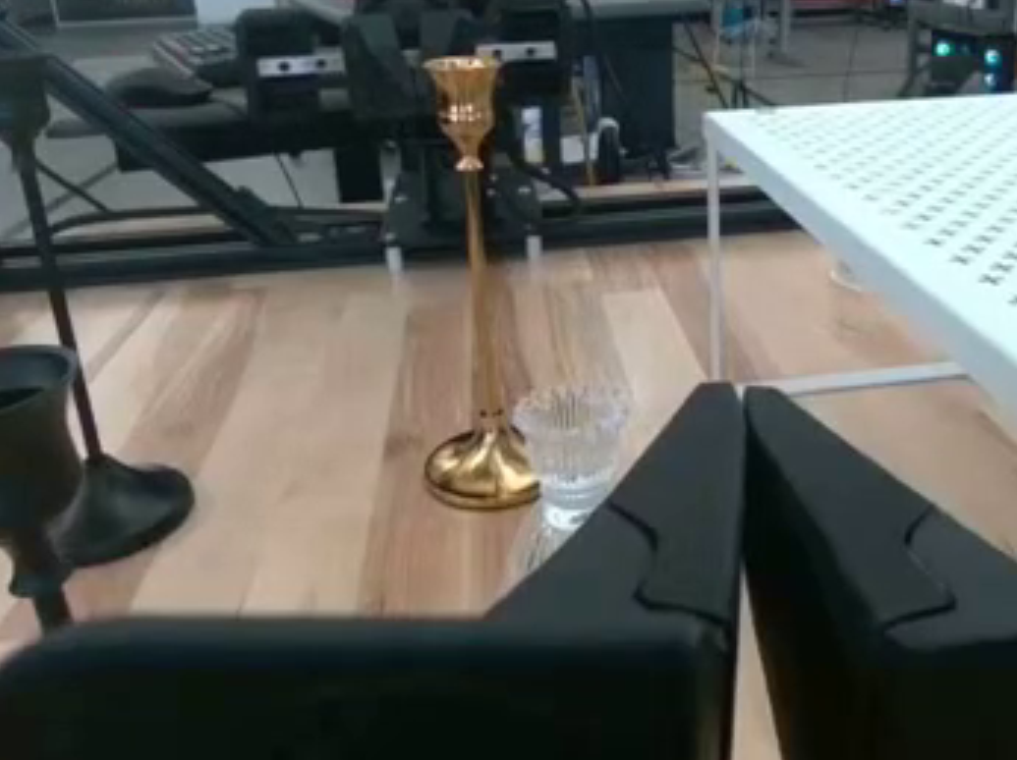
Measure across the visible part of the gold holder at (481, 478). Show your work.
Physical span ≈ 19.5 cm
Edges: (480, 57), (480, 508)
Span in pixels = 508 - 57 = 451 px
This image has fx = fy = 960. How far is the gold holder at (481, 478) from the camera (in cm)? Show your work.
Depth = focal length · physical span / span in pixels = 960 · 19.5 / 451 = 41.5 cm
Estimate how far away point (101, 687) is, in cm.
3.4
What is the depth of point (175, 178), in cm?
70.2
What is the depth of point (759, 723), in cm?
30.4
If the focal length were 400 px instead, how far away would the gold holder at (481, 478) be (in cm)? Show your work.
Depth = focal length · physical span / span in pixels = 400 · 19.5 / 451 = 17.3 cm
